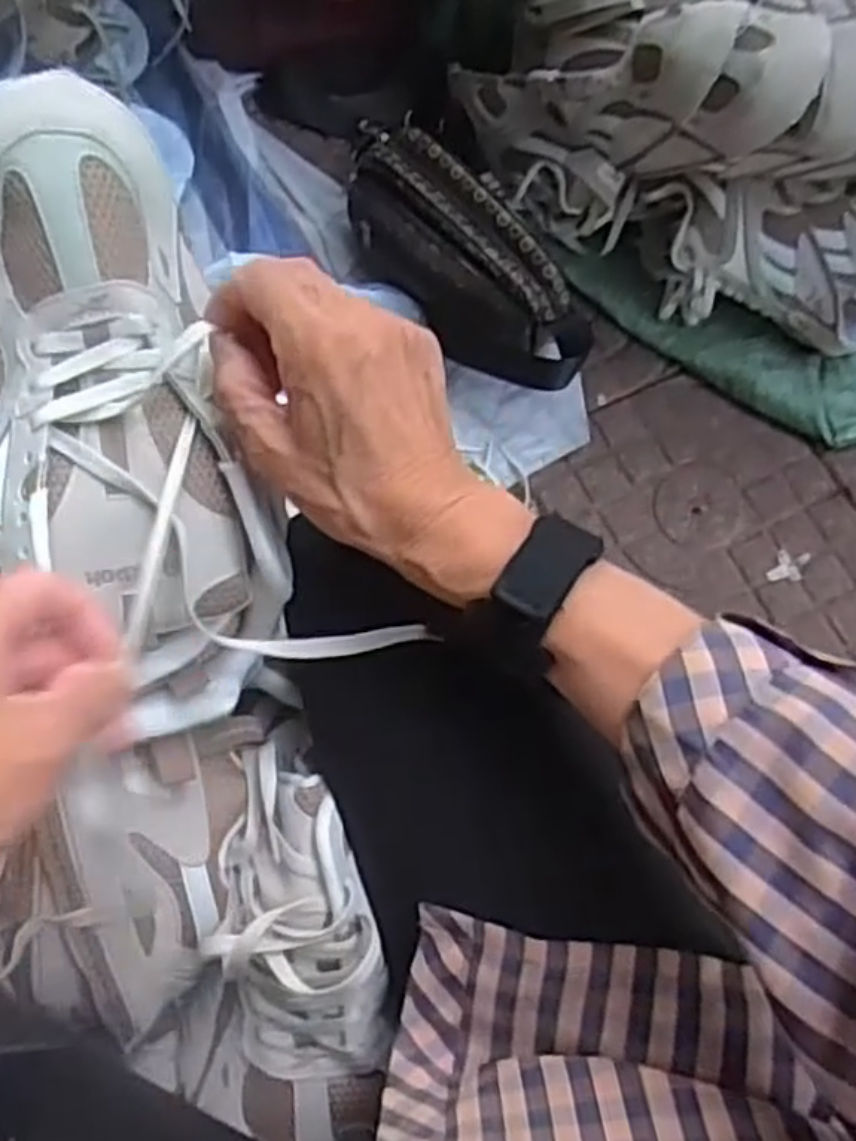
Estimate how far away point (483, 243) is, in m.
0.796
